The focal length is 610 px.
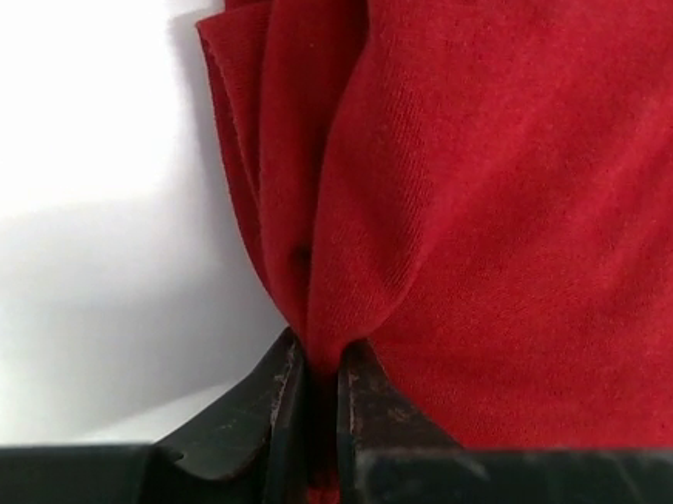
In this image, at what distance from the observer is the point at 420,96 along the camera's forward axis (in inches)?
4.33

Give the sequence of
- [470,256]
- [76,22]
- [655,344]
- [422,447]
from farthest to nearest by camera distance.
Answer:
[655,344]
[470,256]
[76,22]
[422,447]

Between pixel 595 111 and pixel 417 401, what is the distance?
0.080 meters

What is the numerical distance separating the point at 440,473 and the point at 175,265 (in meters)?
0.108

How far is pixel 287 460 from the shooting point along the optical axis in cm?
8.1

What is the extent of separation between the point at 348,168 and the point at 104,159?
48 mm

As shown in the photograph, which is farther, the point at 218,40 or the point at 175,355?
the point at 175,355

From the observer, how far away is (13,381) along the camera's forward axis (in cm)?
12.6

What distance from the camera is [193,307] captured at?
0.136m

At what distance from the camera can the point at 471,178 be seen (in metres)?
0.126

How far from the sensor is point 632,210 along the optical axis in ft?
0.494

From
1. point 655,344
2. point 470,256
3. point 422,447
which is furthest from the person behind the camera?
point 655,344

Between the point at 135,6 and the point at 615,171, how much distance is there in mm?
111

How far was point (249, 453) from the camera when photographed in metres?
0.074

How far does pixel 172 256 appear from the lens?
13.1 cm

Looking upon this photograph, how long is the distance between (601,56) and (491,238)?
0.153 ft

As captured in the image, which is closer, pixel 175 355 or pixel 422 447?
pixel 422 447

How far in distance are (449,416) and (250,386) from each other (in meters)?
0.066

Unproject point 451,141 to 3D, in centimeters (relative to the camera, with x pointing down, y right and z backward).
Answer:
(-2.1, 2.2, -11.6)

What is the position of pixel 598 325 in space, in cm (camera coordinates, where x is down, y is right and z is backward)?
(2.0, 7.0, -15.8)

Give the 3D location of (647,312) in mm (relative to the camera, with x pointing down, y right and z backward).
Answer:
(17, 86, -163)

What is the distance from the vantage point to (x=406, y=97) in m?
0.108
